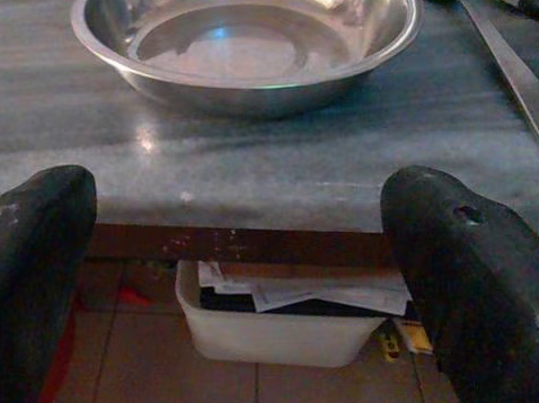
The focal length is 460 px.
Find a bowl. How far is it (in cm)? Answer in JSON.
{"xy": [232, 28], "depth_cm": 23.0}
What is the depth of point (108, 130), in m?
0.183
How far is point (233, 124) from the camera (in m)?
0.180
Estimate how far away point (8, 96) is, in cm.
20.2
